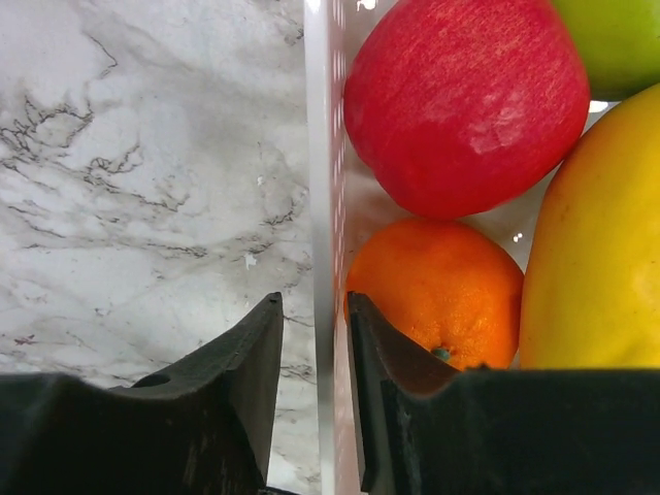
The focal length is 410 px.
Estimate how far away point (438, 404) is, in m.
0.037
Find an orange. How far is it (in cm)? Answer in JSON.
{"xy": [436, 277], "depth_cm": 14.0}
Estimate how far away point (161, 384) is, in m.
0.071
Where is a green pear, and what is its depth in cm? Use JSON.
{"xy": [615, 33], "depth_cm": 11.0}
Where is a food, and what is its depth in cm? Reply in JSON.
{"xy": [466, 93], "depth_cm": 10.5}
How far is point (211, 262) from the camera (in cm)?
21.5
